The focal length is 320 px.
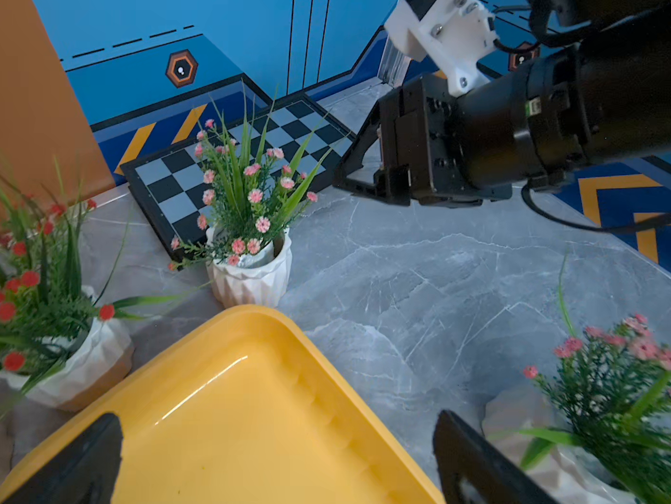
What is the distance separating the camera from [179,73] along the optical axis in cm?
39.9

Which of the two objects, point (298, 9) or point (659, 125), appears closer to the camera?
point (659, 125)

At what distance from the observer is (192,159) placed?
41.0 cm

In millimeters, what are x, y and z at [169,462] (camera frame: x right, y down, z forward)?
(-143, 170, 258)

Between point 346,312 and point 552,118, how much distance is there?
258 millimetres

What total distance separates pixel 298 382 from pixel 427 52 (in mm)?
272

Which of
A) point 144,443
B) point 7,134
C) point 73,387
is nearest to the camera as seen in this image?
point 73,387

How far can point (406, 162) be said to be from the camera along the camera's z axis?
7.85 inches

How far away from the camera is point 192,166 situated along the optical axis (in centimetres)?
40.2

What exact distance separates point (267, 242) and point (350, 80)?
519 millimetres

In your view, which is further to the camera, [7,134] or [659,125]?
[7,134]

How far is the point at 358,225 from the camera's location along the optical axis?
45.4 cm

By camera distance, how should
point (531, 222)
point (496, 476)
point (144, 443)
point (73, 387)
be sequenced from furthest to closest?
point (531, 222)
point (144, 443)
point (73, 387)
point (496, 476)

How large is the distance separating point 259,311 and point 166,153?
27.3cm

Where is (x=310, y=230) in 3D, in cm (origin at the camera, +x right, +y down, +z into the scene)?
(-3.7, -2.7, 43.1)

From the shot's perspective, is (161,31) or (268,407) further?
(161,31)

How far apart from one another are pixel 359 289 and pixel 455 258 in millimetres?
142

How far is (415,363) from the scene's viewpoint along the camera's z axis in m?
0.364

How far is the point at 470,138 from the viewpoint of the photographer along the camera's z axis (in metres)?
0.197

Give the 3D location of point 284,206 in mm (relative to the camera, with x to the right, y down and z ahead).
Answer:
(-44, -35, 262)

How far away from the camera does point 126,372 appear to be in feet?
0.931

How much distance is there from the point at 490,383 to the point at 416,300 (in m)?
0.105

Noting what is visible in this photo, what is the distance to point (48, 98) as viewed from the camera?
1.002 feet
